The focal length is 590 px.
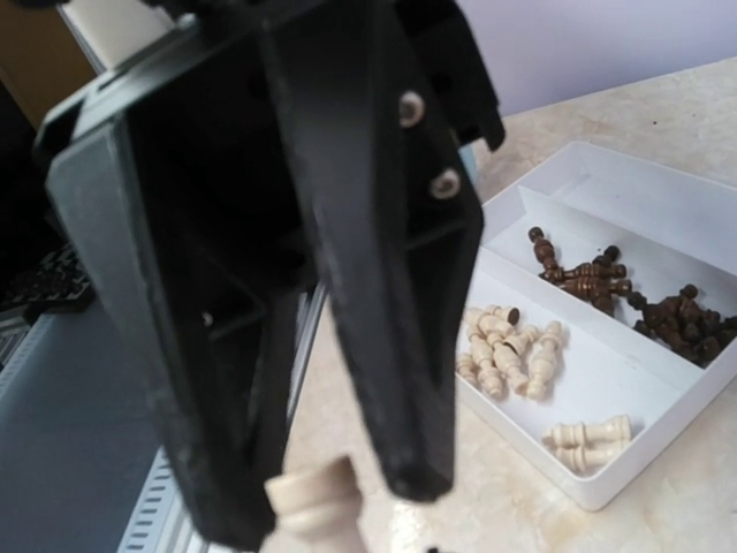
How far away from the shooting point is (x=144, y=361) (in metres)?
0.090

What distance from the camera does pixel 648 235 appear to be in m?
0.459

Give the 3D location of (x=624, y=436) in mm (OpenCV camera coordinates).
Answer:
(155, 94, 324)

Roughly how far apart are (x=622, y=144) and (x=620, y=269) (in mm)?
213

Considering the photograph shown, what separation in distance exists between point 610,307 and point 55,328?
717 mm

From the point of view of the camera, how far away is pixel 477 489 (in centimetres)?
35.5

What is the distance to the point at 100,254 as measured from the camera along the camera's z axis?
3.84 inches

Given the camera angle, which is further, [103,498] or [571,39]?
[571,39]

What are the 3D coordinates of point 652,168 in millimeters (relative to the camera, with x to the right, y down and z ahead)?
(255, -95, 483)

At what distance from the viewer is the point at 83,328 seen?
0.736 meters

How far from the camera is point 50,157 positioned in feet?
0.419

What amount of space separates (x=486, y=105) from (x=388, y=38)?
0.054 metres

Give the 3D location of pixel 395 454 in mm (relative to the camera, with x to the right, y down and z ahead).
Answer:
(4, 23, 73)

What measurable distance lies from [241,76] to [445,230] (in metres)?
0.053

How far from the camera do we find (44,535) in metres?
0.462

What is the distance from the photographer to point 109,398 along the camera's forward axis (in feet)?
1.926

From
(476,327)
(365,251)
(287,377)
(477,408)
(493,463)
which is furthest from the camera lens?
(476,327)

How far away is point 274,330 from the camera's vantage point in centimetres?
13.4

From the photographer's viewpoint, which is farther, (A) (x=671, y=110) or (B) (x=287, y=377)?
(A) (x=671, y=110)

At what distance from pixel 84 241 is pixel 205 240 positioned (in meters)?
0.026

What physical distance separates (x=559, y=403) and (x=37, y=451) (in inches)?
20.64

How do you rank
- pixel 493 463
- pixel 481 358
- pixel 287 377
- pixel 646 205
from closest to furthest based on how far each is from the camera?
pixel 287 377
pixel 493 463
pixel 481 358
pixel 646 205

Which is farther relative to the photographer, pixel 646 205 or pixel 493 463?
pixel 646 205
